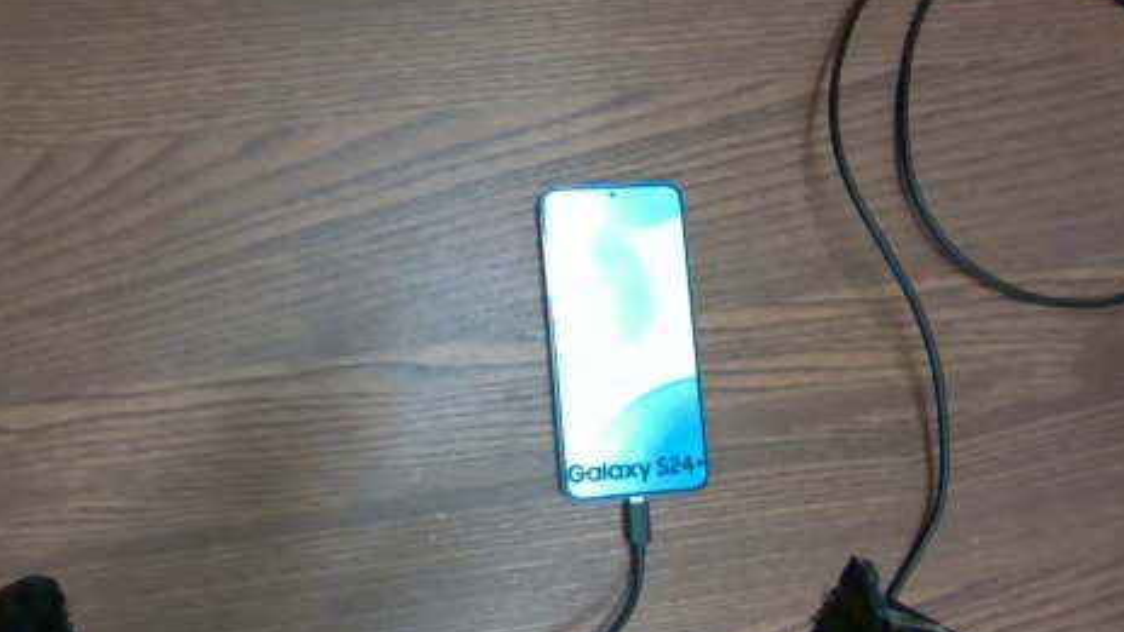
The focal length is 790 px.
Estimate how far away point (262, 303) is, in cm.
38.6
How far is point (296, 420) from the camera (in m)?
0.384
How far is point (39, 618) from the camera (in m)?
0.089
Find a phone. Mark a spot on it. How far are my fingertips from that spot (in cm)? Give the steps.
Where the fingertips would meet: pixel (449, 623), depth ≈ 9.5 cm
Phone: pixel (614, 226), depth ≈ 40.2 cm
Forward = object depth - fingertip depth = 40.2 - 9.5 = 30.7 cm
Right of the fingertips ≈ 8.1 cm
Down from the fingertips ≈ -9.4 cm
Straight-line distance = √(forward² + right² + down²) = √(30.7² + 8.1² + (-9.4)²) = 33.1 cm
